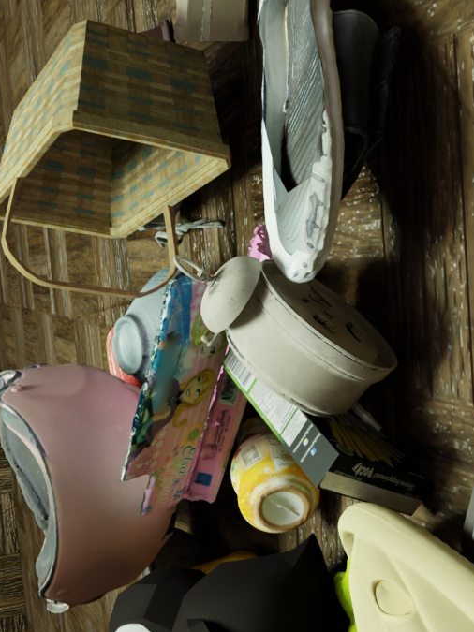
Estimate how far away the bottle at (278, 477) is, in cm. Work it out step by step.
Endpoints: (242, 427), (312, 515)
Actual size ~ 8.9 cm
Size in pixels = sqrt((312 - 242)**2 + (515 - 427)**2) = 112 px
Focal length ~ 860 px
Depth = focal length * actual size / size in pixels = 860 * 8.9 / 112 = 68.3 cm
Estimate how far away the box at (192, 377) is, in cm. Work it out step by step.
Endpoints: (201, 280), (148, 510)
Actual size ~ 18.3 cm
Size in pixels = sqrt((201 - 148)**2 + (510 - 280)**2) = 236 px
Depth = focal length * actual size / size in pixels = 860 * 18.3 / 236 = 66.7 cm
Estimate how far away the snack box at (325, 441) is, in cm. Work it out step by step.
Endpoints: (226, 354), (413, 514)
Actual size ~ 16.2 cm
Size in pixels = sqrt((413 - 226)**2 + (514 - 354)**2) = 246 px
Depth = focal length * actual size / size in pixels = 860 * 16.2 / 246 = 56.6 cm
